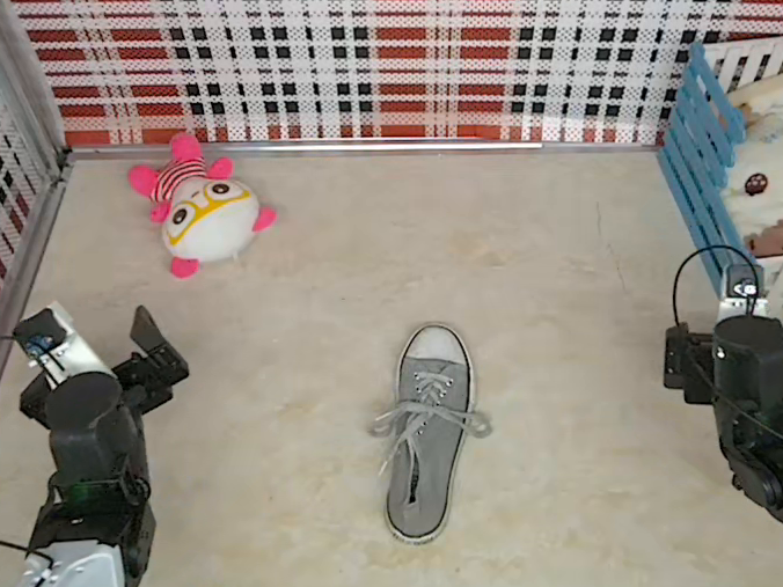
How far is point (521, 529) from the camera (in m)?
0.883
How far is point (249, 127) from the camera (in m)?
1.279
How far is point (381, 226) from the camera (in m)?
1.143
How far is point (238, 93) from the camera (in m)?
1.240
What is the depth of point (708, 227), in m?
1.082
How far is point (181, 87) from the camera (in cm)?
123.6
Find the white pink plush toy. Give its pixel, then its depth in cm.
(203, 212), 106.4 cm
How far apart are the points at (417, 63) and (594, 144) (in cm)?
29.5
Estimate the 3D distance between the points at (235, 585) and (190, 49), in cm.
70.1
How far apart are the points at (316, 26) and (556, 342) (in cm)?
52.8
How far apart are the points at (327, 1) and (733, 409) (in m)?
0.713
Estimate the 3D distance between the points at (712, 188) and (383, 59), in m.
0.473
